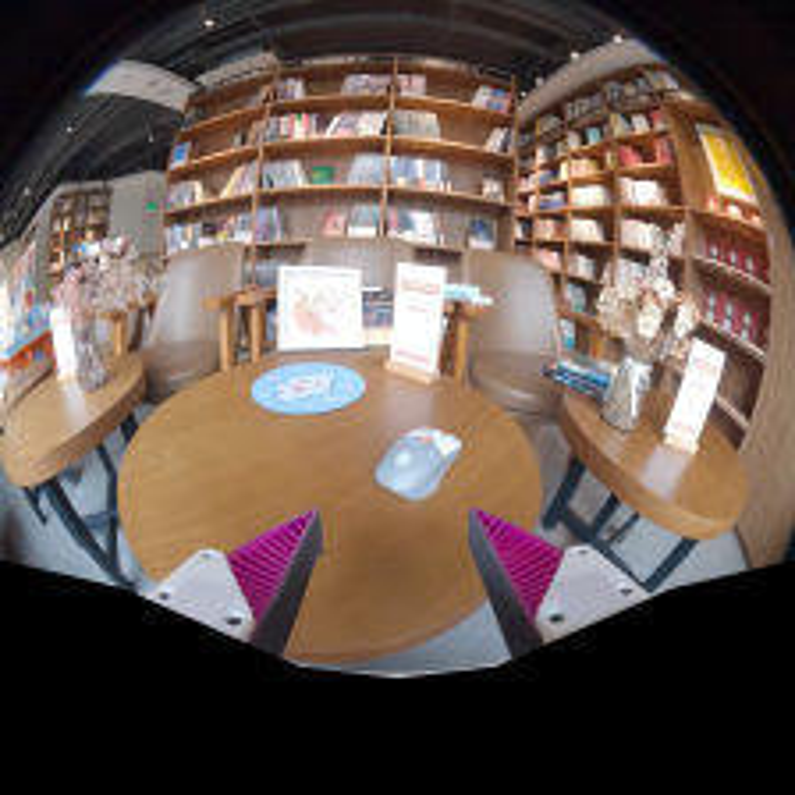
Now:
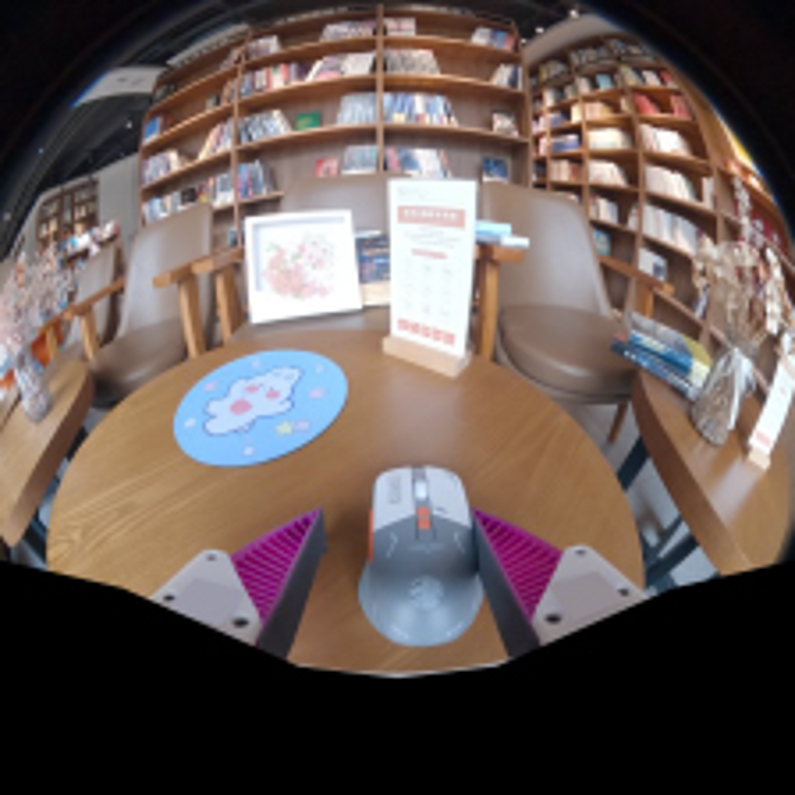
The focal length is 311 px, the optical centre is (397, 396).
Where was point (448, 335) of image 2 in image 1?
[427, 358]
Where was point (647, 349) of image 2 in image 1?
[571, 372]
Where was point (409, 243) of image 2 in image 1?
[406, 302]
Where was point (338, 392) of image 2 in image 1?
[361, 386]
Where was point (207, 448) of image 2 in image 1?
[281, 406]
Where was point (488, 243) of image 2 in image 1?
[460, 301]
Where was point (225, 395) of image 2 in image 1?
[286, 383]
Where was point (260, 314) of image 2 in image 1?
[286, 343]
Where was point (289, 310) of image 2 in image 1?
[308, 343]
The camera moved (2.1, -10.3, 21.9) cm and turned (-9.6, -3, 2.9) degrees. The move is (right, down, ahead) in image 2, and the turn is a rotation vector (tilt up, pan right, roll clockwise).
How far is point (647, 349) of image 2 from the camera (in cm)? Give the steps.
In image 1: (571, 372)
Lens distortion: too large to triangulate
Depth by eye ≈ 38.2 cm
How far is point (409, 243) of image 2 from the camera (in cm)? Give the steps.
In image 1: (406, 302)
Lens distortion: too large to triangulate
Depth by eye ≈ 31.3 cm
